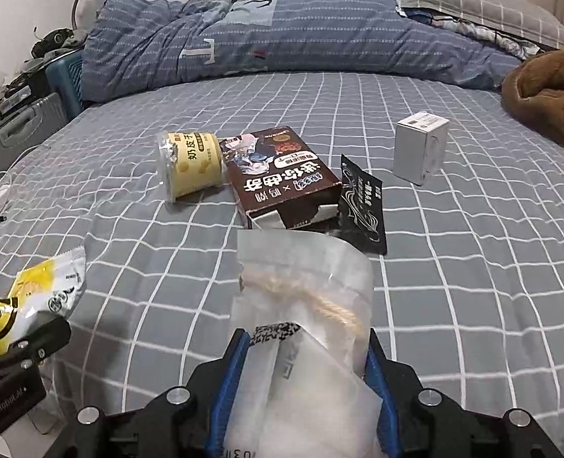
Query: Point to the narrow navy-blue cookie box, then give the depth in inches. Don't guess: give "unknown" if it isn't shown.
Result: unknown
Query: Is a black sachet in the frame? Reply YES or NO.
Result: YES
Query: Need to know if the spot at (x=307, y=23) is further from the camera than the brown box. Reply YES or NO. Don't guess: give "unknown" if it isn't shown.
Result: YES
